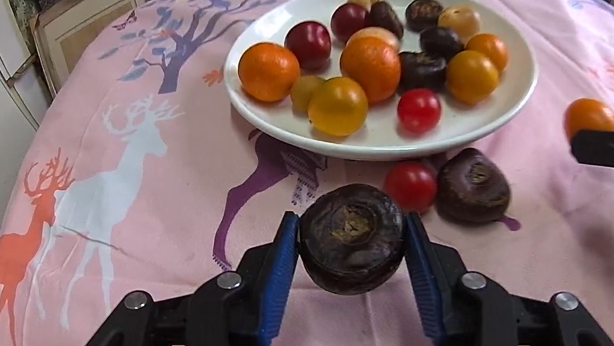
To stretch a string straight from the camera to one object, which needs the longer string, the orange at (267, 68) or the dark purple fruit at (350, 230)?
the orange

Between saying the white plate at (462, 122) is on the photo's right and saying it is on the photo's left, which is the mistake, the first or the second?
the second

If the dark purple fruit at (350, 230) and the orange at (267, 68) were lined up directly in front of the lens without changing how far each is from it, which would stay fully visible, the dark purple fruit at (350, 230) or the orange at (267, 68)?
the dark purple fruit

